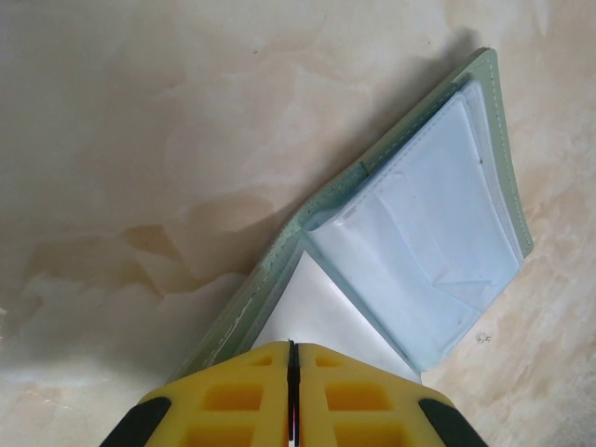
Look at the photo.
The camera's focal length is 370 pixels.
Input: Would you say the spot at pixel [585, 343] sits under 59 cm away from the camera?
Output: yes
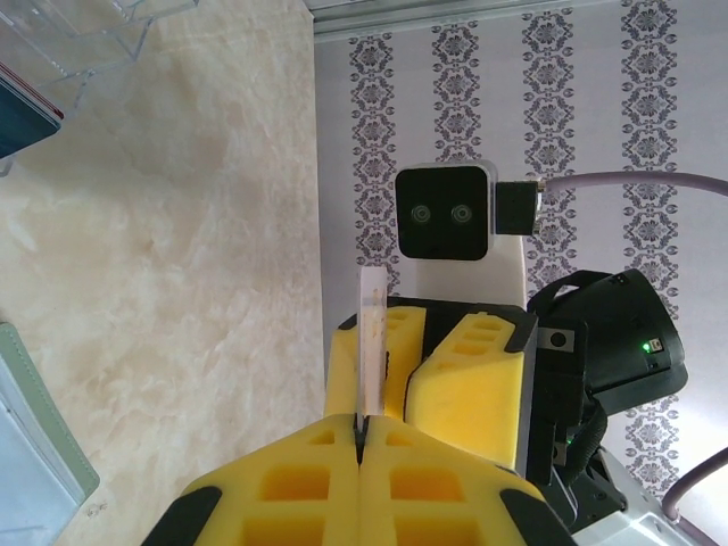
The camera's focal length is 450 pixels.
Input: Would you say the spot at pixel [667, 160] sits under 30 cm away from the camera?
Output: no
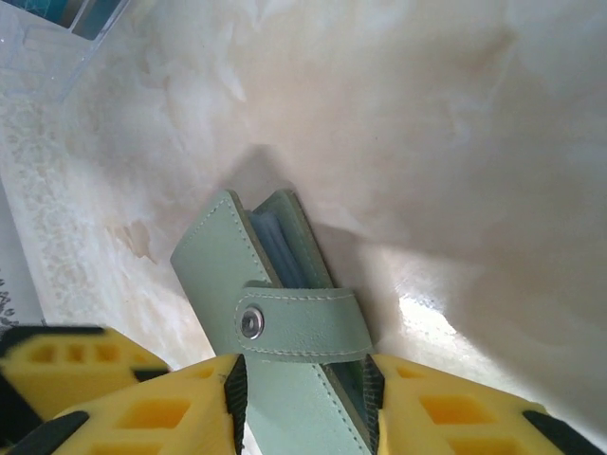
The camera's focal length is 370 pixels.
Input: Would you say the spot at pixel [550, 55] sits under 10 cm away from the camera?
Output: yes
